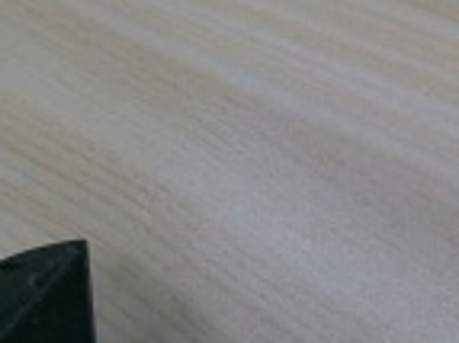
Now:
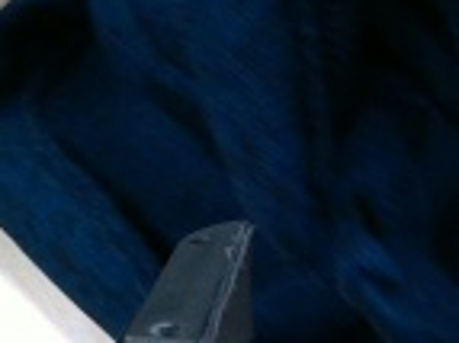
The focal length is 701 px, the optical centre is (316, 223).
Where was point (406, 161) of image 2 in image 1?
out of view
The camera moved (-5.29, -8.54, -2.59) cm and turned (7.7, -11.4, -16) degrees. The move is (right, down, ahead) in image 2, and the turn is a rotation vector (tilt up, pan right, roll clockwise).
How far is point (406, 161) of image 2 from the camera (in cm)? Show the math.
In image 1: out of view, so can't triangulate
Depth: about 16.2 cm
